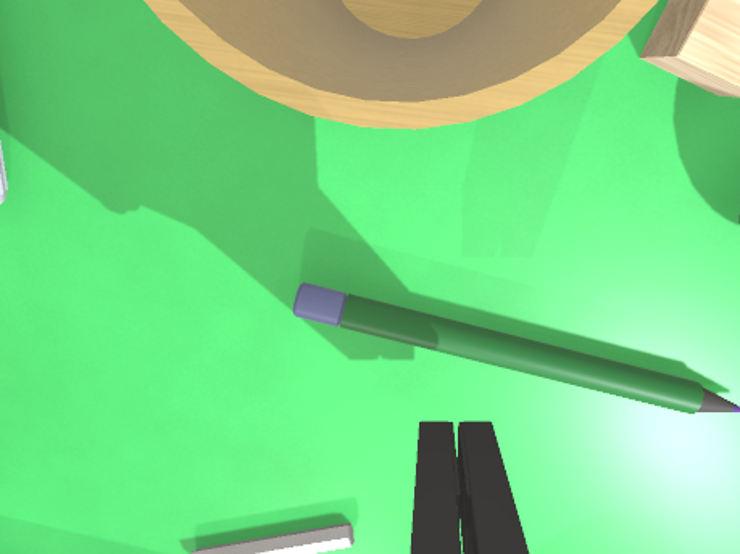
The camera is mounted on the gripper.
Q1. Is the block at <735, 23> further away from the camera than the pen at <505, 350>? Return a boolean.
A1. False

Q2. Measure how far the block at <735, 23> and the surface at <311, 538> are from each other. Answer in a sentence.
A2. It's about 19.7 centimetres.

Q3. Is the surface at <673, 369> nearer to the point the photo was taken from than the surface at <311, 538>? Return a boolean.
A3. True

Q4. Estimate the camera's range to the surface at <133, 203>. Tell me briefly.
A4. 17.3 centimetres, roughly.

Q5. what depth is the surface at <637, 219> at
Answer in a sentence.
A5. It's 16.2 centimetres away.

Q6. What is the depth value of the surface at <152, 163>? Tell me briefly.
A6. Roughly 16.9 centimetres from the viewpoint.

